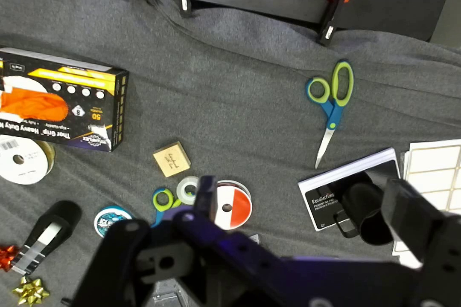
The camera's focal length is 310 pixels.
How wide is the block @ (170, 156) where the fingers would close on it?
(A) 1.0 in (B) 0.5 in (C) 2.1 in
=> (C)
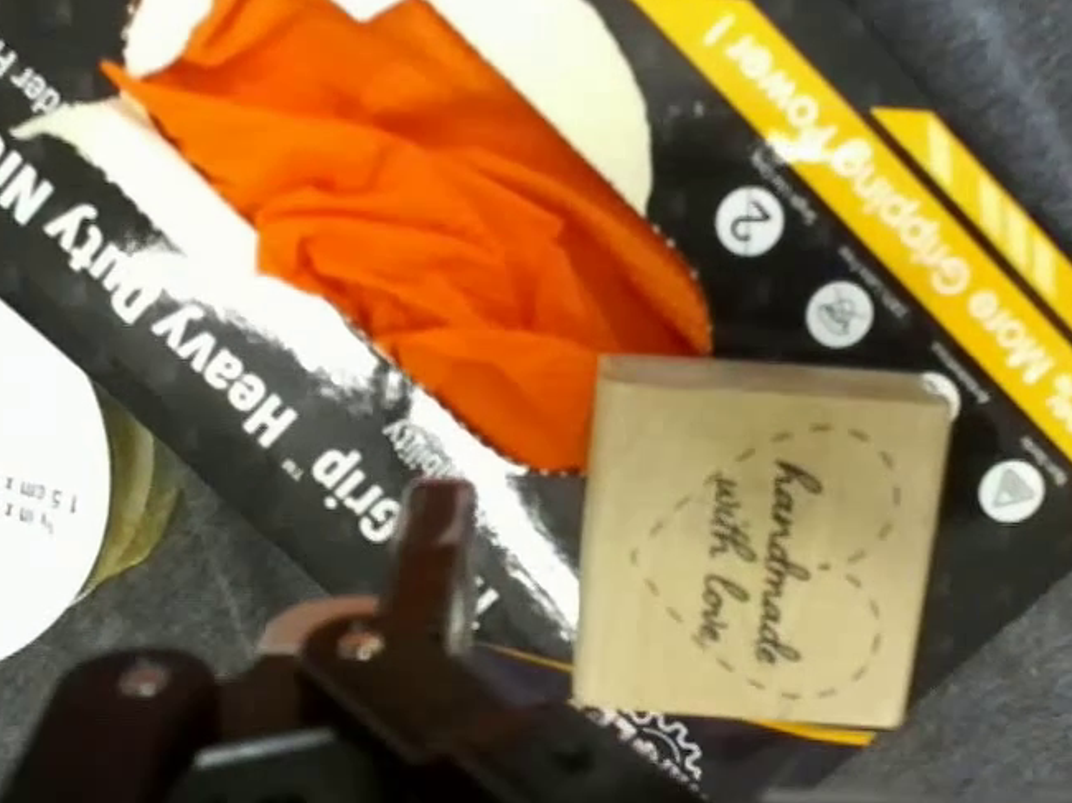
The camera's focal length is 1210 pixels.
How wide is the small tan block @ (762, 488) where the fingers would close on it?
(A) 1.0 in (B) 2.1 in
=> (B)
